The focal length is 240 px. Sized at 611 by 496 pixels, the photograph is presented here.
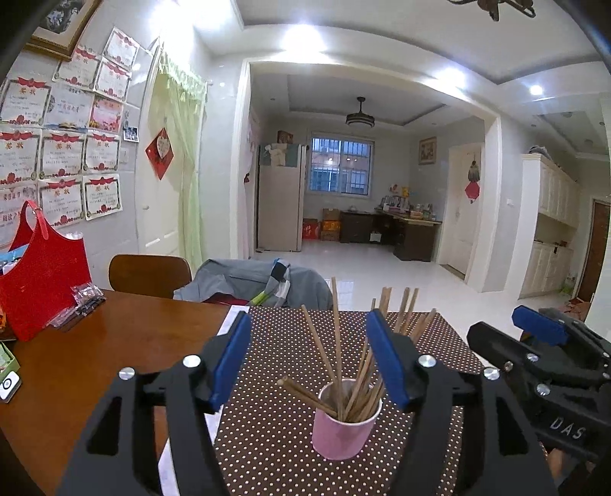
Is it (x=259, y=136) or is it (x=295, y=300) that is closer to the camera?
(x=295, y=300)

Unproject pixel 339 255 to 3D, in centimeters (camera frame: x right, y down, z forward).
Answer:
(46.3, 1.2, 337.8)

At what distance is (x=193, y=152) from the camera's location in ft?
6.01

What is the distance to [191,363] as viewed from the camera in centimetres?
7.1

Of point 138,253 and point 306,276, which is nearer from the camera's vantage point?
point 306,276

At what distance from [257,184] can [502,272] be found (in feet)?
11.47

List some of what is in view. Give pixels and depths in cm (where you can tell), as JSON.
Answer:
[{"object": "grey jacket", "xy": [260, 282], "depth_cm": 75.3}, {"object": "pink paper cup", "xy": [346, 429], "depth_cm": 20.4}, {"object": "red bag", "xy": [42, 275]}, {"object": "brown dotted mat", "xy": [267, 439], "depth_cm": 25.6}, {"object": "brown wooden table", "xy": [96, 343]}, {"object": "wooden chair", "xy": [149, 273], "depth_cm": 77.1}]

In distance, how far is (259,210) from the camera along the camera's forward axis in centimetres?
338.7

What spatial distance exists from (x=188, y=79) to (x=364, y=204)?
344.4 centimetres

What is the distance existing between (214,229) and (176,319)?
1.77 metres

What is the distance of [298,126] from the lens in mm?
3659

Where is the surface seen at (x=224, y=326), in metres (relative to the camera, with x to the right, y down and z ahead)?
(-0.203, 0.174, 0.533)

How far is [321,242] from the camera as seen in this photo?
4.02 meters

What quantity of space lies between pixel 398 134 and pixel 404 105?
42.74 inches

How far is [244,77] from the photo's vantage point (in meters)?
1.75

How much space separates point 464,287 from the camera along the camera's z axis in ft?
7.67

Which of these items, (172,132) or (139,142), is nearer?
(139,142)

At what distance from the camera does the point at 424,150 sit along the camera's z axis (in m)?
3.33
